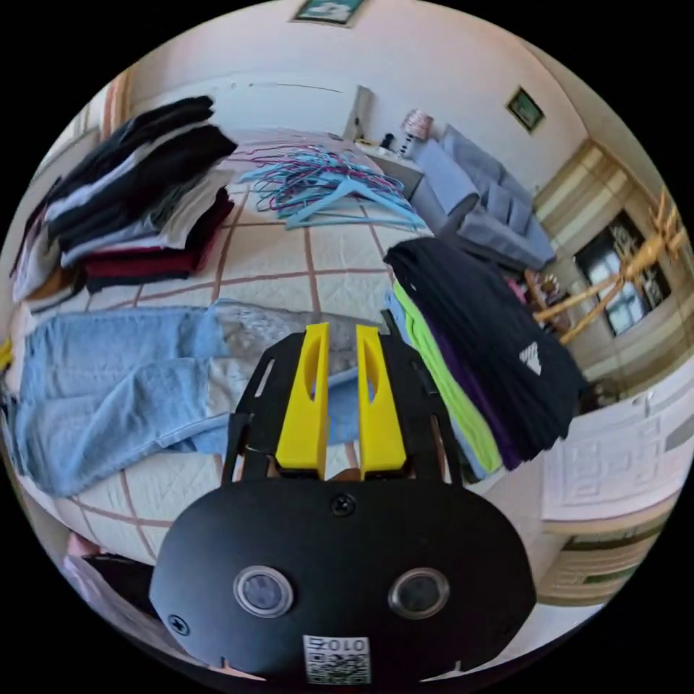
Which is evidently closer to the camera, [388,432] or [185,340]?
[388,432]

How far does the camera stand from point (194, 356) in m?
0.261

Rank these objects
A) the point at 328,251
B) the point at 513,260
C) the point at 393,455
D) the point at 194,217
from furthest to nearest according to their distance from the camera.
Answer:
the point at 513,260 > the point at 328,251 > the point at 194,217 > the point at 393,455

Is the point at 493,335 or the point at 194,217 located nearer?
the point at 493,335

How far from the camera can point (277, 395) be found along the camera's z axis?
79 mm

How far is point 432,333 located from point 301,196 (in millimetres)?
525

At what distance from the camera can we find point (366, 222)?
0.531 metres

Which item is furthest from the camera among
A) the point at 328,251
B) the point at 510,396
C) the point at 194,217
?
the point at 328,251

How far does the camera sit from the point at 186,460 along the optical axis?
20.4cm

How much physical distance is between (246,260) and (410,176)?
6.074 ft

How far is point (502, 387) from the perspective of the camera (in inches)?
7.94

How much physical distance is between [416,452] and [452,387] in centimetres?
26.6

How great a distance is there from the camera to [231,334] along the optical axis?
280mm

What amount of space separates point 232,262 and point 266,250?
7.9 centimetres

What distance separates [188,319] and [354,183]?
61.5 centimetres

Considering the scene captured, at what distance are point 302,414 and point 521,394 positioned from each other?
0.807 feet

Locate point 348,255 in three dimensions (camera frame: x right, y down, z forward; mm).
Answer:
(1, -232, 447)

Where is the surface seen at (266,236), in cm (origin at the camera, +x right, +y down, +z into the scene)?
(-19.5, -27.8, 41.3)

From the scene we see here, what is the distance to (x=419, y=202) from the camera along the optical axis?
1505mm

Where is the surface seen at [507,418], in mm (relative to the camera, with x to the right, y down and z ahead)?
(203, 83, 203)

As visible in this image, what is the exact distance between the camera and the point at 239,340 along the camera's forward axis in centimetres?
28.0

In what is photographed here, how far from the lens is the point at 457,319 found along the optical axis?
0.229 meters

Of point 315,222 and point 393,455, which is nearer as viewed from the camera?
point 393,455
